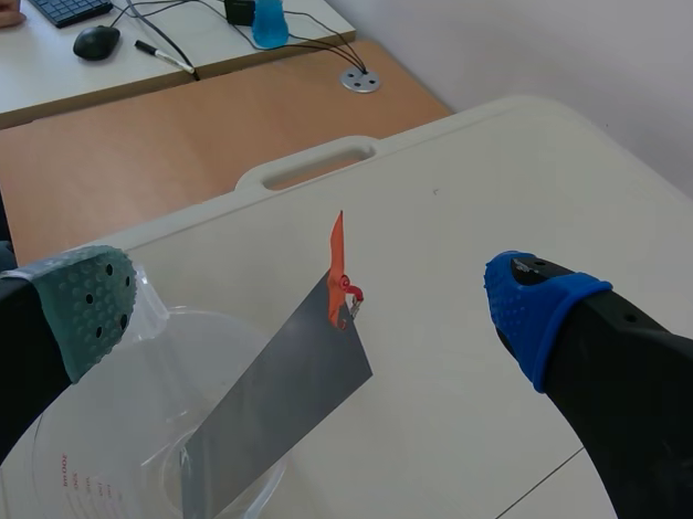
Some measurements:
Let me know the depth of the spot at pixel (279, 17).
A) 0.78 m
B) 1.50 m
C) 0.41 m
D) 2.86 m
A)

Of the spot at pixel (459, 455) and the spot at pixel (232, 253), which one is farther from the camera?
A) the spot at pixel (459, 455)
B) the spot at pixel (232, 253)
B)

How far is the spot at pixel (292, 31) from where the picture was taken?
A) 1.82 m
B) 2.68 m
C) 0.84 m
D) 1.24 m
C)

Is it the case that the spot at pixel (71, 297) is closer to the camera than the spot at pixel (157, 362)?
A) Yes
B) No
A)

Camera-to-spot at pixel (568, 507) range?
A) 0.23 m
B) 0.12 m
A)

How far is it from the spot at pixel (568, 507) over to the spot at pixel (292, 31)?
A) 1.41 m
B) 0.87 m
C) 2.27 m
B)

